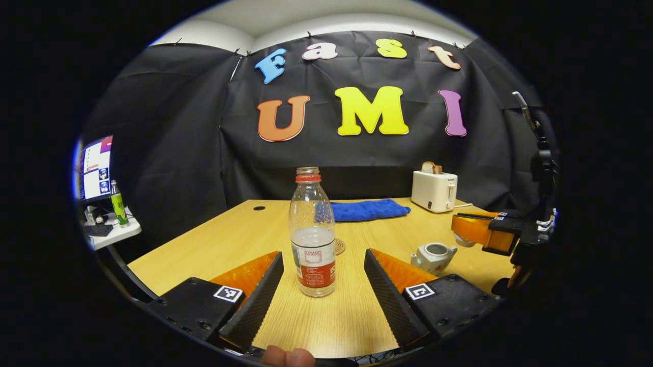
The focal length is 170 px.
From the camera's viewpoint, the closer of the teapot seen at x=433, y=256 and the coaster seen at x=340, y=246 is the teapot.
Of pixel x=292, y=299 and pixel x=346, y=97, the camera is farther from pixel x=346, y=97.
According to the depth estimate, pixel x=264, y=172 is 73 cm from the camera.
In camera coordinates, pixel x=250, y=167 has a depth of 74 cm.
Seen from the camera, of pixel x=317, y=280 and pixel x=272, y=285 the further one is pixel x=317, y=280.
